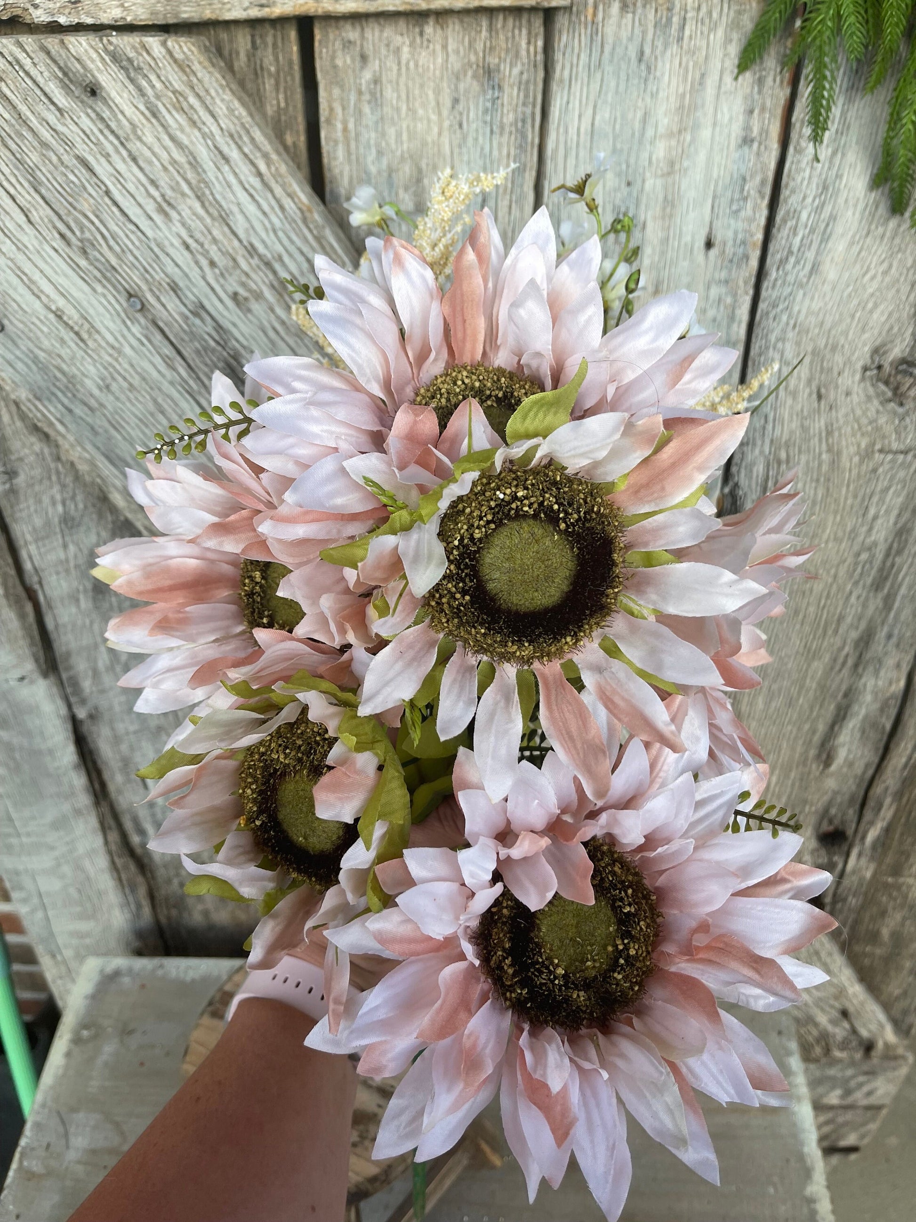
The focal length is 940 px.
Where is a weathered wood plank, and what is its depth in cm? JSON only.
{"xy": [430, 105], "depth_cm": 56.5}
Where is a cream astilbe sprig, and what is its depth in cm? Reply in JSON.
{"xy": [451, 214], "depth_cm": 45.1}
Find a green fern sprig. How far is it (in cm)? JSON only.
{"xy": [202, 432], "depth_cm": 40.8}
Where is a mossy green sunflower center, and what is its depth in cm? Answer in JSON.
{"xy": [526, 566], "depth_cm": 35.7}
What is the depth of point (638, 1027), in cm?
39.6
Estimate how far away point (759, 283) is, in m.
0.615
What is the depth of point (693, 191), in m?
0.585
